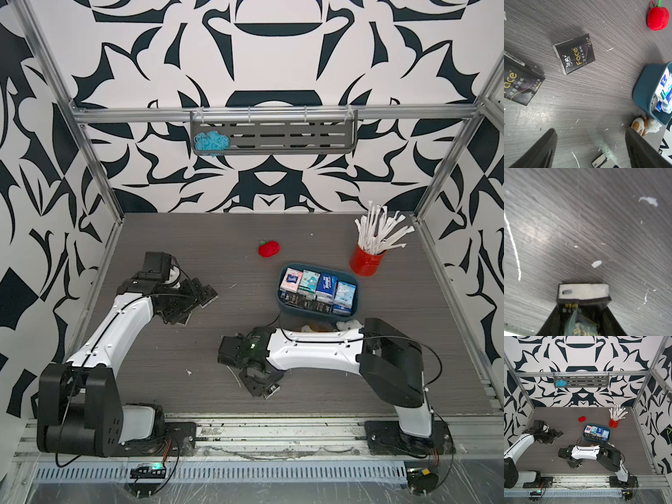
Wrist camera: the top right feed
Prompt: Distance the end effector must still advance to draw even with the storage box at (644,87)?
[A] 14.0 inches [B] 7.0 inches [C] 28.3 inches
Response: [B]

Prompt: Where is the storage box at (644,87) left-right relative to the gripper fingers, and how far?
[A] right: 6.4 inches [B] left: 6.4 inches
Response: [A]

